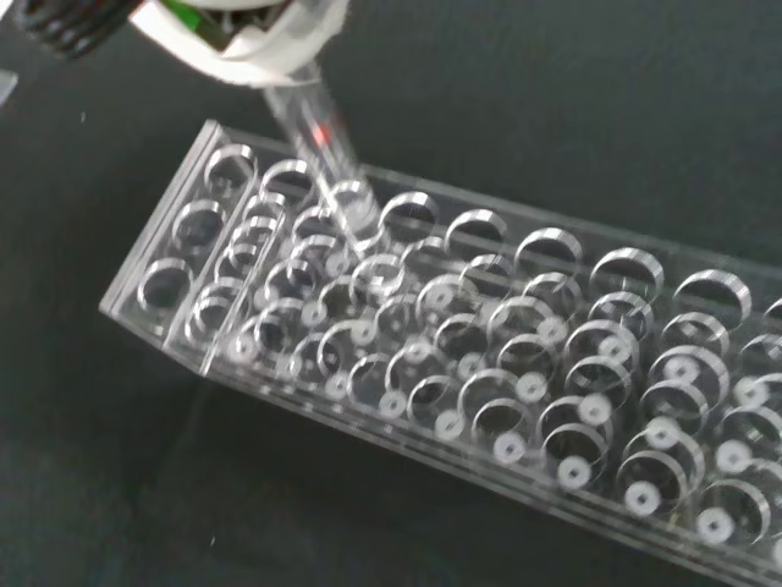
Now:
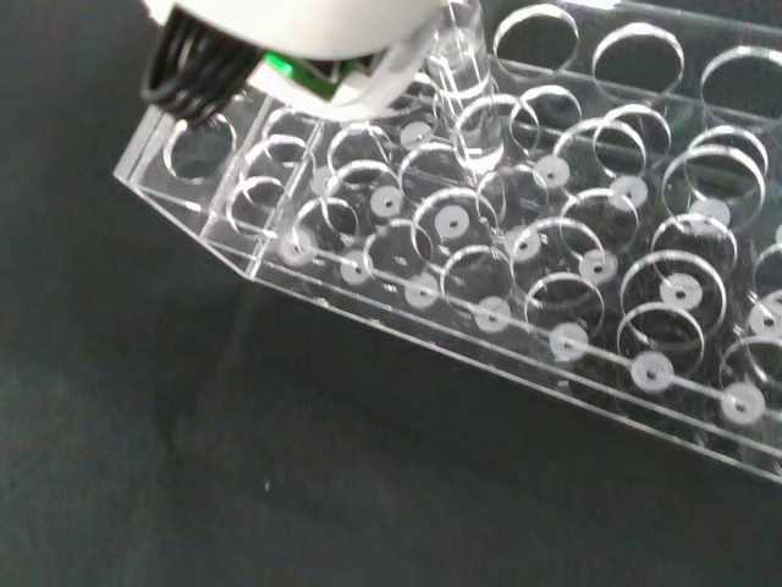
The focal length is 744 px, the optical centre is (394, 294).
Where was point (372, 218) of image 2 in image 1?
[302, 326]
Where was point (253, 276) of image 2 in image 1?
[205, 374]
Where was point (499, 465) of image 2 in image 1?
[391, 521]
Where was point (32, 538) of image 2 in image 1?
[20, 586]
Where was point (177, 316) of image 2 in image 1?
[144, 403]
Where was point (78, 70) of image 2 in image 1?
[68, 200]
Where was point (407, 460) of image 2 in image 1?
[322, 518]
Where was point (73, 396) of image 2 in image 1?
[57, 470]
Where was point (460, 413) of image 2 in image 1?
[363, 481]
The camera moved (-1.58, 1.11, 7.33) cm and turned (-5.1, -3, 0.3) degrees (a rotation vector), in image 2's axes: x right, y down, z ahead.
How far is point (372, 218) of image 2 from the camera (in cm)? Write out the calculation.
Match in image 1: (302, 326)
Lens distortion: small
Corrected for the turn = (302, 326) rotated by (5.1, 3, -0.3) degrees = (341, 260)
Shift in y = 260 - 218 = 42 px
Pixels from centre = 260 - 294 = -34 px
Depth = (focal length * move down - pixels from centre * move ahead) / shift = (744 * 1.11 - (-34) * 7.33) / 42 = (825.84 - (-249.22)) / 42 = 1075.06 / 42 = 25.6 cm
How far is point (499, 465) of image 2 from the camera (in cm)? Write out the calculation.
Match in image 1: (391, 521)
Lens distortion: small
Corrected for the turn = (391, 521) rotated by (5.1, 3, -0.3) degrees = (431, 450)
Shift in x = 431 - 499 = -68 px
Pixels from centre = 431 - 394 = 37 px
Depth = (focal length * move right - pixels from centre * move ahead) / shift = (744 * (-1.58) - 37 * 7.33) / (-68) = (-1175.52 - 271.21) / (-68) = -1446.73 / (-68) = 21.3 cm
